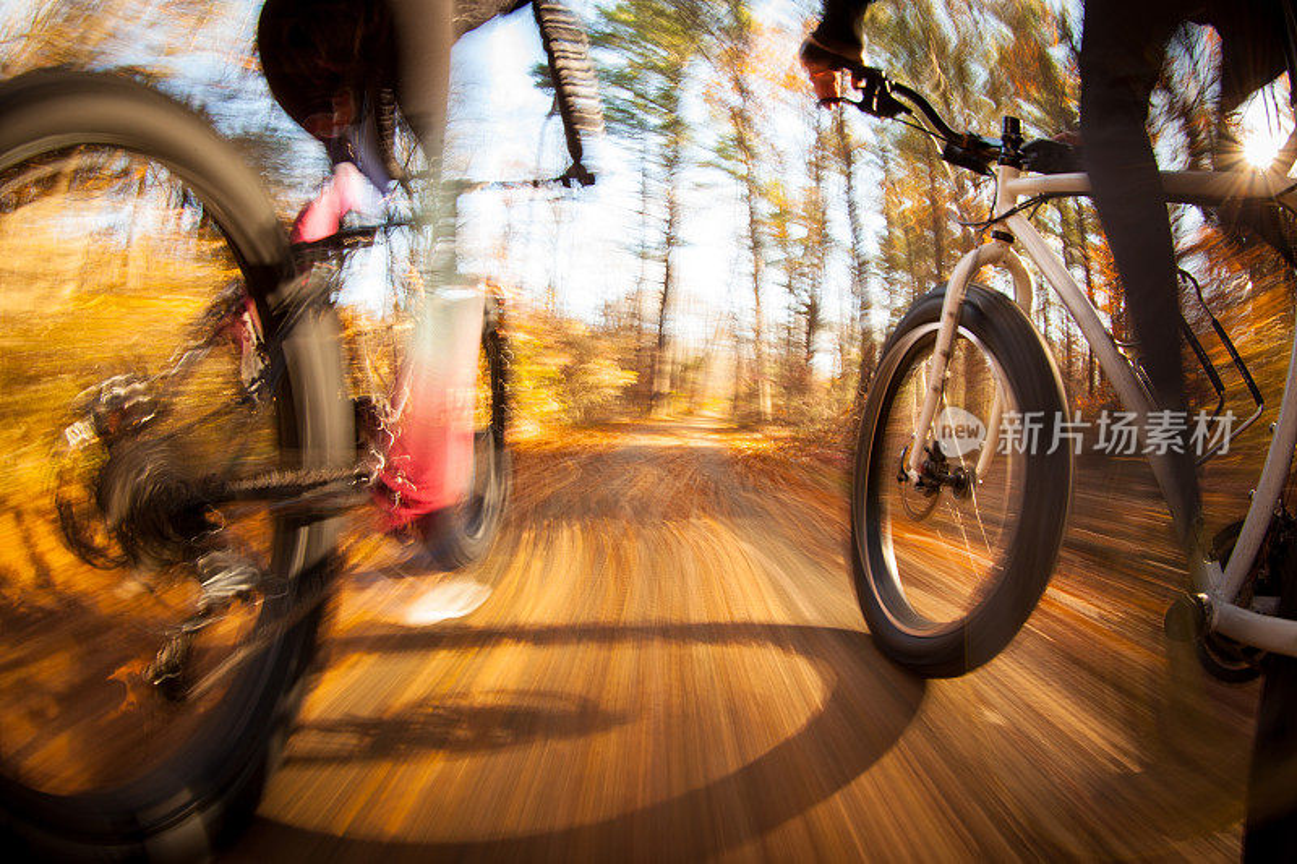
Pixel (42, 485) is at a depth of 1078 millimeters.
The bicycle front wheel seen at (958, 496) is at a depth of 1457 millimeters.
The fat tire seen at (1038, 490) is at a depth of 1047 millimeters.
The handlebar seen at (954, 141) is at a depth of 1349 millimeters.
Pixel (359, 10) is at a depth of 1349 millimeters.
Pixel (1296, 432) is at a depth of 917 millimeters.
